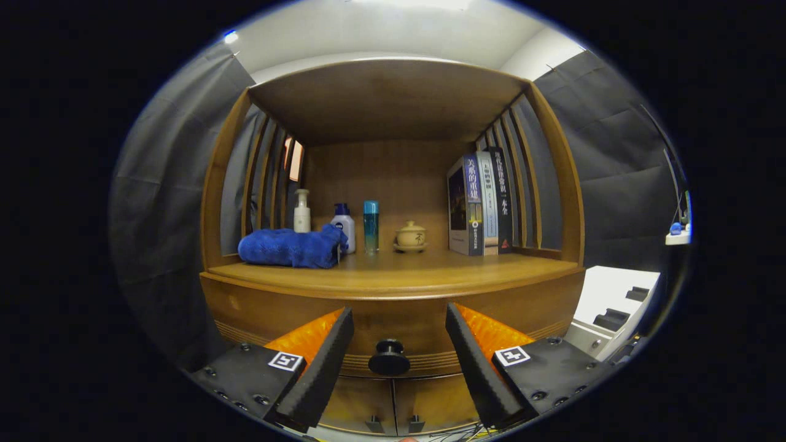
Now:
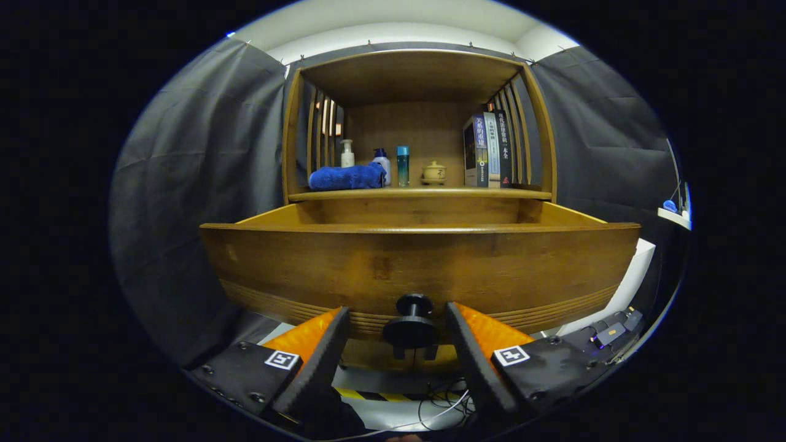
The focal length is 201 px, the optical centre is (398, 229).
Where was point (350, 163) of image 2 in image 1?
[304, 222]
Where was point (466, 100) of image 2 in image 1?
[451, 138]
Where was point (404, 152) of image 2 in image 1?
[372, 209]
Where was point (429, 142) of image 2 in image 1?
[405, 193]
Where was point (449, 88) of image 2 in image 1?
[432, 121]
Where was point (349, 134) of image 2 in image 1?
[308, 180]
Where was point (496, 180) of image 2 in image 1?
[493, 246]
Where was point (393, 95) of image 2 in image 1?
[364, 131]
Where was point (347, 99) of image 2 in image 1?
[308, 135]
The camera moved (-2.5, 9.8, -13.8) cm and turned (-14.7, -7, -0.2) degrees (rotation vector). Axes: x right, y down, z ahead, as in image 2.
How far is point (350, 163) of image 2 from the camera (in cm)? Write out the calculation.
In image 1: (304, 222)
Lens distortion: too large to triangulate
Estimated depth ≈ 62.6 cm
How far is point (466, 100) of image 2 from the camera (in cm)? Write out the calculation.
In image 1: (451, 138)
Lens distortion: too large to triangulate
Estimated depth ≈ 57.0 cm
